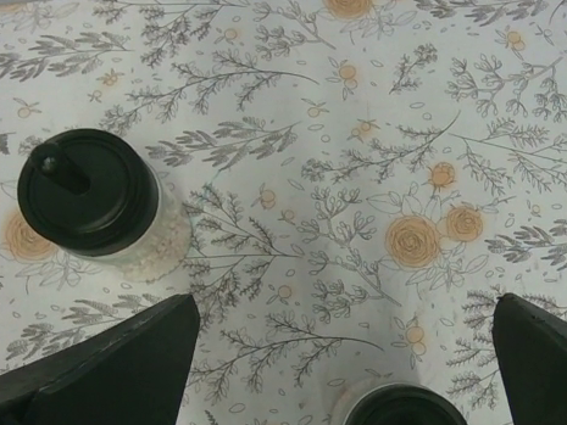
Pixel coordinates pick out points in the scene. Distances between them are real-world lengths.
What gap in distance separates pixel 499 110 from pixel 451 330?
0.174m

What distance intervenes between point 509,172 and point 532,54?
0.104 m

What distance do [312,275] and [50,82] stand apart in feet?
0.785

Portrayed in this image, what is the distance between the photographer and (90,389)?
9.3 centimetres

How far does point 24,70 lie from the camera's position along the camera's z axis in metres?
0.415

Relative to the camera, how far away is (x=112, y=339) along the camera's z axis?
0.364 ft

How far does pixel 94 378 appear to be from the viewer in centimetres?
9.4

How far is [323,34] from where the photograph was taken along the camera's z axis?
41.6cm

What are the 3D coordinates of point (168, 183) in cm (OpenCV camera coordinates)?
(-8.0, -2.0, 38.8)

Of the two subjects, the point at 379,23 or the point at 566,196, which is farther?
the point at 379,23

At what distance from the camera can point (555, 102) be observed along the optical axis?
395mm

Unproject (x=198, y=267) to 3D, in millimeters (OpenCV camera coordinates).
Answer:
(-57, 38, 371)

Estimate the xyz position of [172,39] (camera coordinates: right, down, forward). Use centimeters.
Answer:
(-8.2, -13.1, 41.9)

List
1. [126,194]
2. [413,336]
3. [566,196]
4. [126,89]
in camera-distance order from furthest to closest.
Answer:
1. [126,89]
2. [566,196]
3. [413,336]
4. [126,194]

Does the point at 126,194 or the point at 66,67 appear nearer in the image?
the point at 126,194

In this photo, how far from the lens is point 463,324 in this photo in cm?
35.2

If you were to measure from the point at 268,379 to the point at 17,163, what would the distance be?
0.233m

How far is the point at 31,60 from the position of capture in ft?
1.368

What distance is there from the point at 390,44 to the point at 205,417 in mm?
305

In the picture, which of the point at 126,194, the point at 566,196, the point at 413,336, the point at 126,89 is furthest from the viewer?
the point at 126,89

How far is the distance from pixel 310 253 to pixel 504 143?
17.0cm

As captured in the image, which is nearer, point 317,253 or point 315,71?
point 317,253

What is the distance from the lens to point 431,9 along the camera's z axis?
420mm
